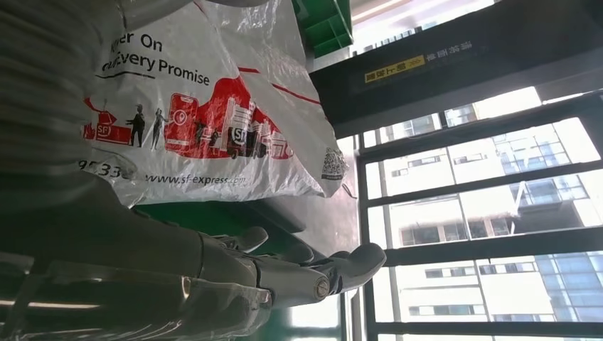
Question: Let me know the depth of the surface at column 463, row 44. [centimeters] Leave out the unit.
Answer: 40.7

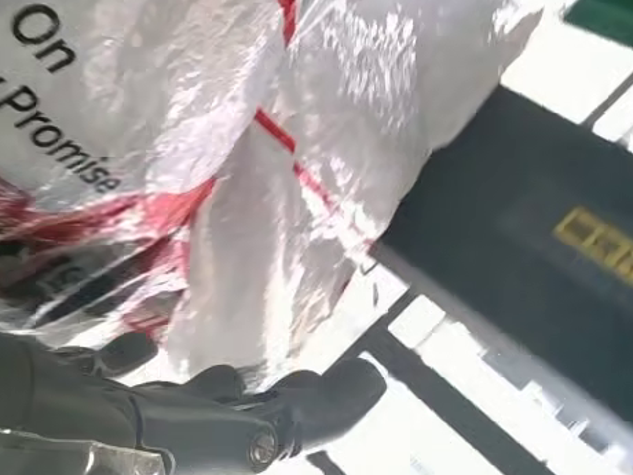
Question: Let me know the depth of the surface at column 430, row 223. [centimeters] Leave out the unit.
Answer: 35.8

